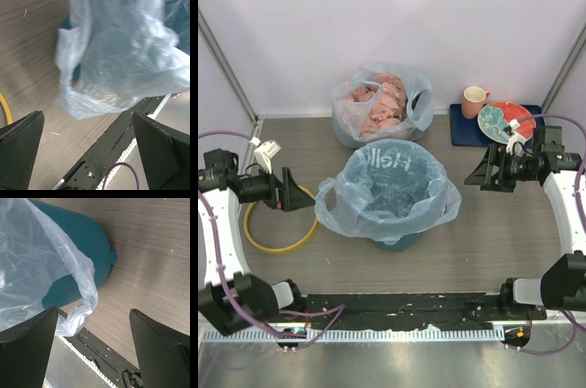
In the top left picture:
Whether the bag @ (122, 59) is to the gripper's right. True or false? true
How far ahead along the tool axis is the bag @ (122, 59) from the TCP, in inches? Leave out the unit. 2.8
